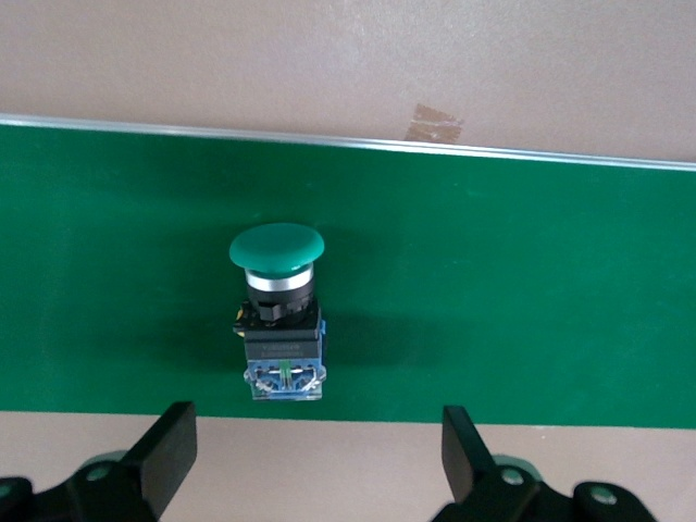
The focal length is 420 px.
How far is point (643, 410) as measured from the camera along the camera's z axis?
237 millimetres

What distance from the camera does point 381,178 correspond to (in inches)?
7.11

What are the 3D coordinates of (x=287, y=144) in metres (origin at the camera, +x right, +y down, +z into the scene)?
(-0.026, -0.049, 0.174)

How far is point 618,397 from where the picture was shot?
0.233 meters

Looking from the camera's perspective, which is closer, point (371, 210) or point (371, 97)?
point (371, 210)

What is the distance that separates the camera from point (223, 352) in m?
0.211

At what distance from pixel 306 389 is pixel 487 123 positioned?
177mm

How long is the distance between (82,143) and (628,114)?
0.282 m

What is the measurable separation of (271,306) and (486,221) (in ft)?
0.337

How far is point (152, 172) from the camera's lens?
0.176 meters

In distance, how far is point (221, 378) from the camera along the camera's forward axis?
0.711 feet

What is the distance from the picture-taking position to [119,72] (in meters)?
0.223

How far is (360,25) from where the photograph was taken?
0.719 ft

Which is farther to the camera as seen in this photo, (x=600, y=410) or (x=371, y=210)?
(x=600, y=410)

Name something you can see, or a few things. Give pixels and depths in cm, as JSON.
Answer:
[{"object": "dark-green conveyor belt", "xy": [522, 305], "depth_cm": 20.8}, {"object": "green-capped button", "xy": [278, 315], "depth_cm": 17.9}]

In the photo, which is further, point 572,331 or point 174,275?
point 572,331

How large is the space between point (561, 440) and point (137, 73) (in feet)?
1.304

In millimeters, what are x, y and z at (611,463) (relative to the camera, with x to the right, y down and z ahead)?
(222, 171, 354)
